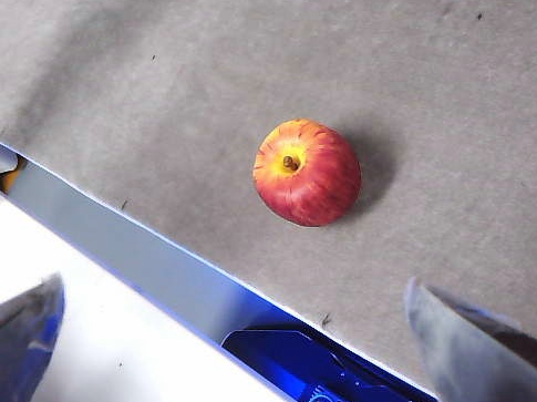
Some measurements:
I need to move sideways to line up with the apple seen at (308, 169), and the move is 4.5 centimetres right.
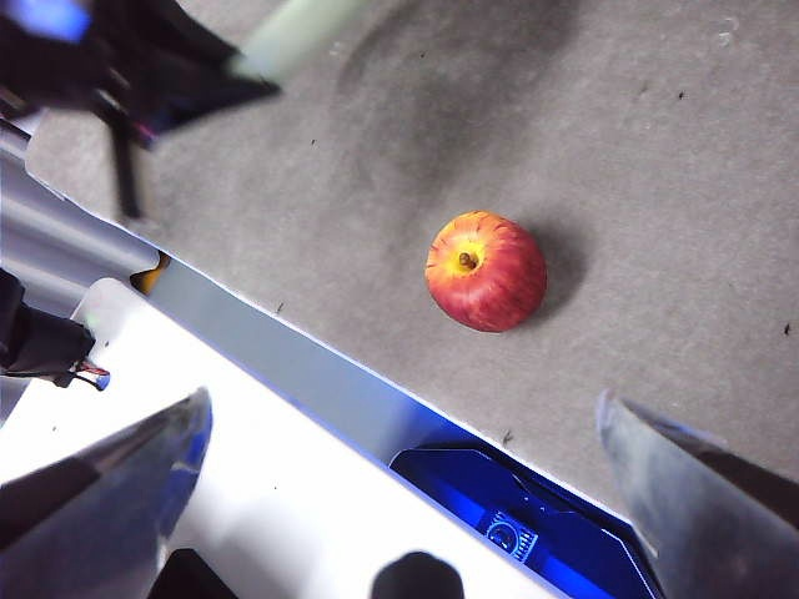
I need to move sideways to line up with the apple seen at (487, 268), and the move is 4.5 centimetres right.
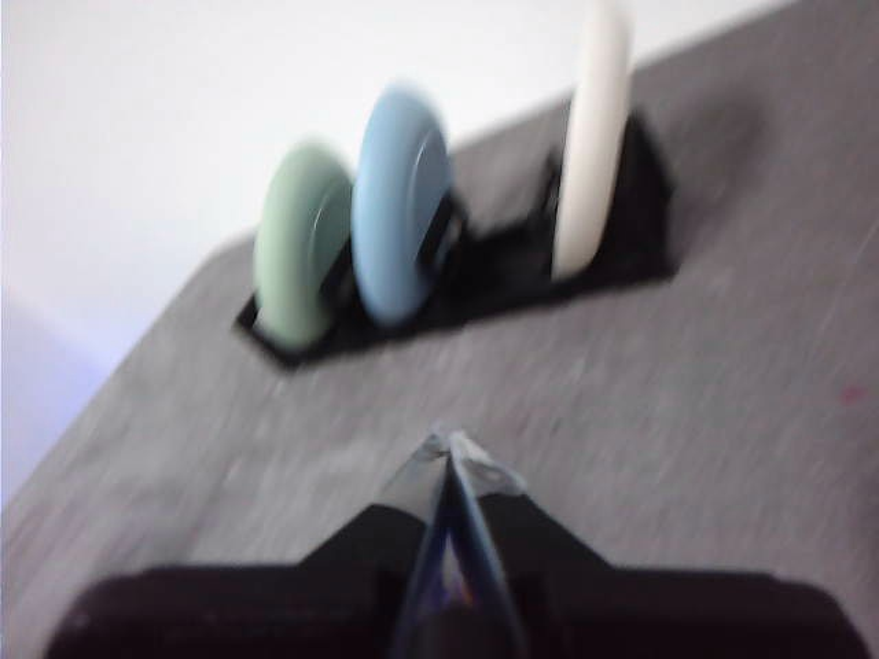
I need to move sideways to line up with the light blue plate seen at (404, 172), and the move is 3.2 centimetres left.
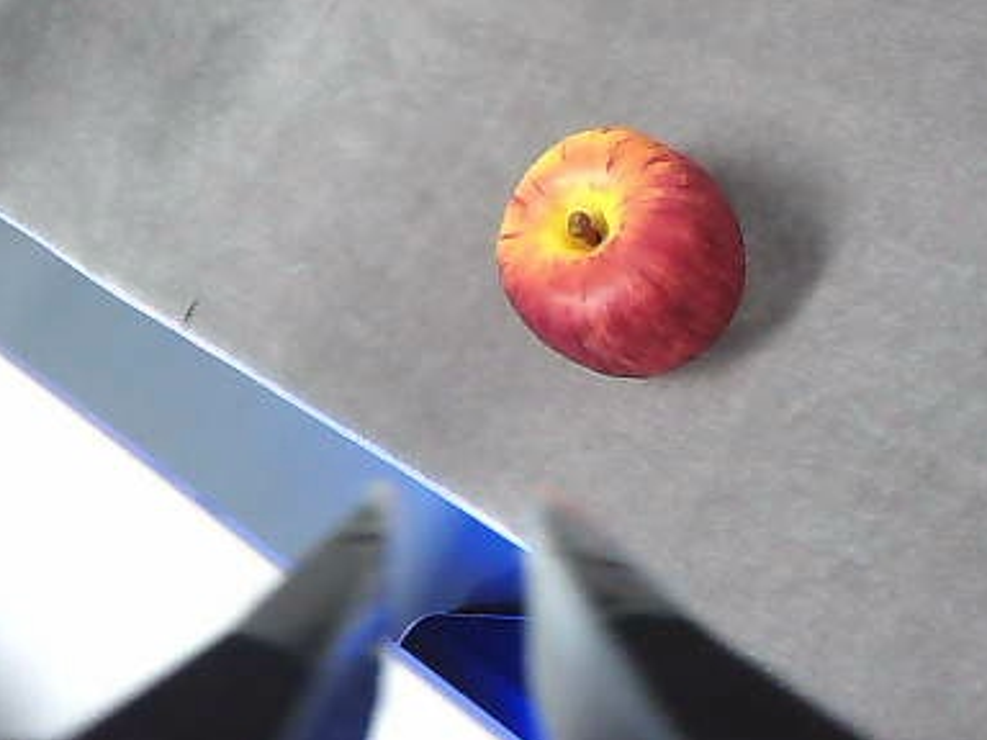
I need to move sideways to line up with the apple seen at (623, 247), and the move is 4.5 centimetres right.
